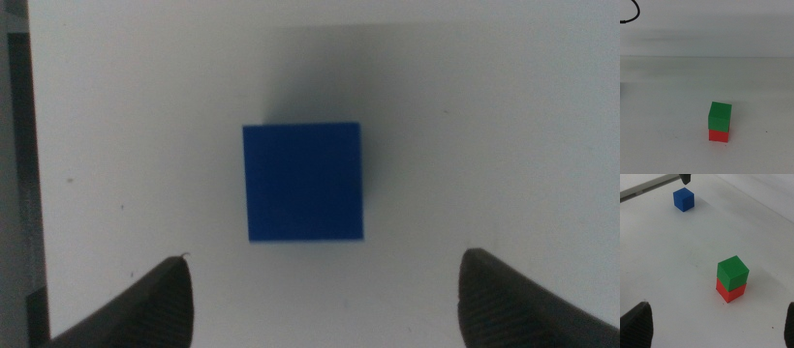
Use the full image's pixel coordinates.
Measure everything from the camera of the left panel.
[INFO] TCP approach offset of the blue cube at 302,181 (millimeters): 73
